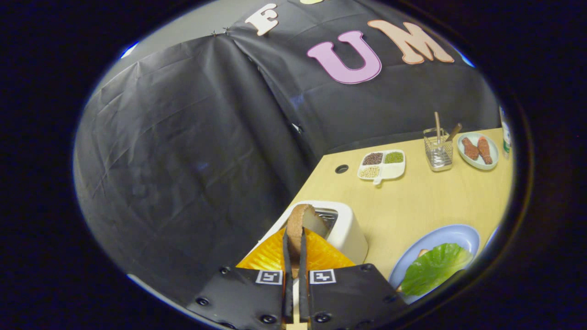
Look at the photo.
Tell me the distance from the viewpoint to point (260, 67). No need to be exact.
I'd estimate 73 centimeters.
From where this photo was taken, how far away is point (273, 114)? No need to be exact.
The depth is 82 centimeters.
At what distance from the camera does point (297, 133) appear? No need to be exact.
Estimated at 94 centimeters.
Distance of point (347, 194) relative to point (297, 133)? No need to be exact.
About 61 centimeters.
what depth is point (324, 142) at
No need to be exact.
92 centimeters from the camera.
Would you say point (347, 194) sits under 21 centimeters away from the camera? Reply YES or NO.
NO
